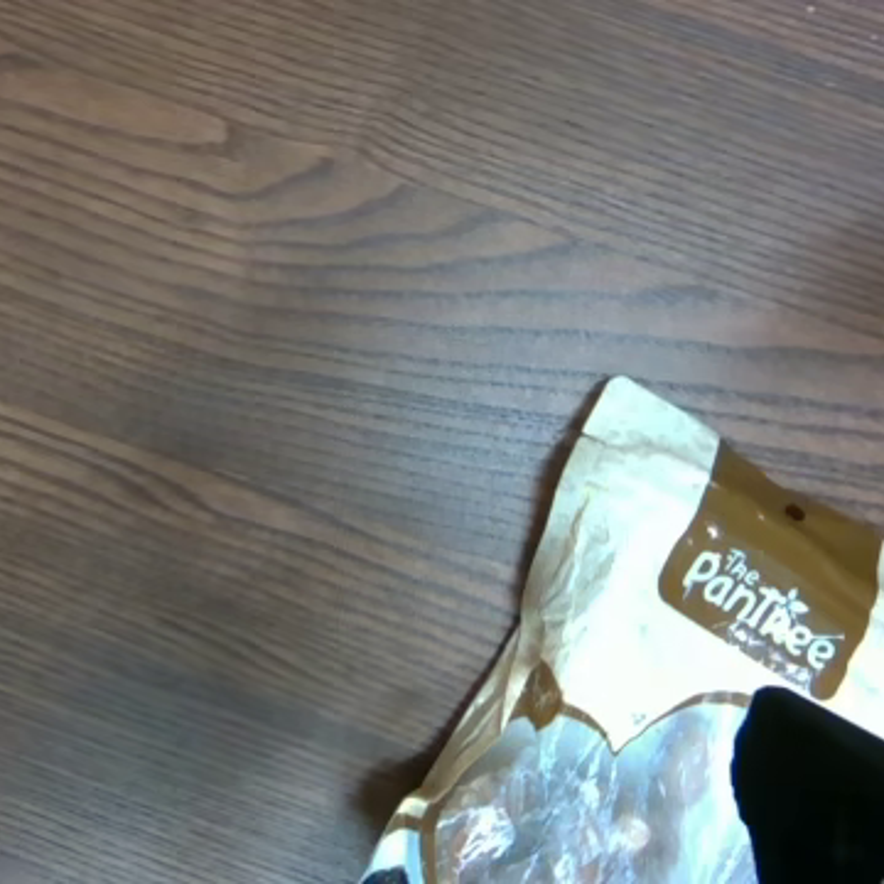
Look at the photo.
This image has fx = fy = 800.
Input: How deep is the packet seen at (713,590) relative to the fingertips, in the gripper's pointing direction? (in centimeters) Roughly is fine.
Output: 14
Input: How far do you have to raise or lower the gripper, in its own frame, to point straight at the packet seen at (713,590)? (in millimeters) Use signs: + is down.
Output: 84
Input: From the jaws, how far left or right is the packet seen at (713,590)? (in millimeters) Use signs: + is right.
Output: 123
